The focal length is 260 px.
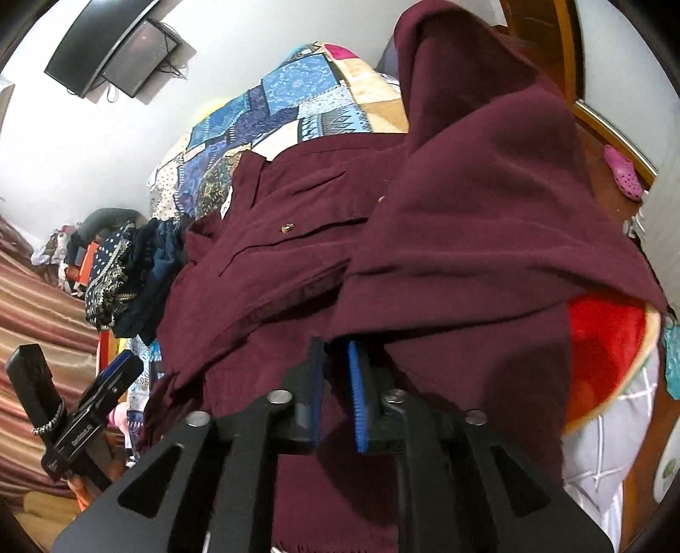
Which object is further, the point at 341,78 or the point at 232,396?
the point at 341,78

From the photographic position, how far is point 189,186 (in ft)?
1.896

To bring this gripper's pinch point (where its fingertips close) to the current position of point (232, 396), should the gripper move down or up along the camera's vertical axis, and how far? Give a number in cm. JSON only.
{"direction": "down", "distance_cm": 4.4}

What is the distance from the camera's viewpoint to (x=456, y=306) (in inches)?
4.17

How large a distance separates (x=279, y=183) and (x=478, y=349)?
0.825 ft

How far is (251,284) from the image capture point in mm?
182

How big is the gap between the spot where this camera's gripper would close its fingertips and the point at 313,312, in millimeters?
39

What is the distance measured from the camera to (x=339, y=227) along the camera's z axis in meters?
0.185

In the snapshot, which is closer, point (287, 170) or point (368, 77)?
point (287, 170)

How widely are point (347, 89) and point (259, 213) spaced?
1.451 ft

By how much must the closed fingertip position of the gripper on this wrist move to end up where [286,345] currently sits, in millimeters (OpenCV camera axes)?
(-30, 5, 33)

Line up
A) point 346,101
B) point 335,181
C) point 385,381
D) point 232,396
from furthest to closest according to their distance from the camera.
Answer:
point 346,101, point 335,181, point 232,396, point 385,381

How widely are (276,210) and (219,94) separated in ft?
4.677

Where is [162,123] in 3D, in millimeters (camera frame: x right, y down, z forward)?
(-979, -913, 1077)

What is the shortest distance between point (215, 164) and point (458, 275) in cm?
48.8

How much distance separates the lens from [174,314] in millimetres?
353

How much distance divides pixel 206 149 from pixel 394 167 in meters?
0.650

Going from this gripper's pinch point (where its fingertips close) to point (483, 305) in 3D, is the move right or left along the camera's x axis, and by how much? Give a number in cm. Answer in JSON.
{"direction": "right", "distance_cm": 6.6}

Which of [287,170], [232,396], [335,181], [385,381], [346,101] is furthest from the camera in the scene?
[346,101]

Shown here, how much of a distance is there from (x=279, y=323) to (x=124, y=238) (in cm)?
47.1

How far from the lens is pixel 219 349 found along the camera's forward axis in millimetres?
183

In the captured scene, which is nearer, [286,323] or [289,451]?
[289,451]

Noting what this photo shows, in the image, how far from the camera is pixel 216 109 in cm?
115.6

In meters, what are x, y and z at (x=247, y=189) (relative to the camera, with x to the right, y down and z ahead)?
(-0.104, -0.113, 0.298)

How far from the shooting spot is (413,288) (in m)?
0.114

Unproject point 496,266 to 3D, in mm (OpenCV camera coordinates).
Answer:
(75, -7, 103)

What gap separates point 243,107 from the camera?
58.3 centimetres
